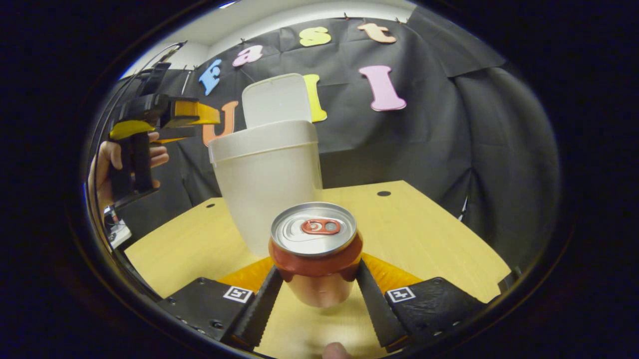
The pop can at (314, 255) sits 0.083 m from the camera.
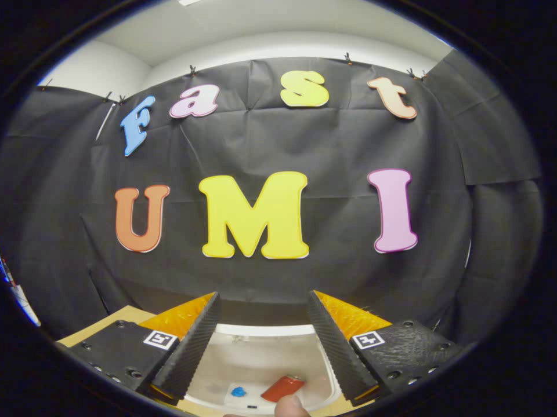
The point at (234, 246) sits 0.589 m from the camera.
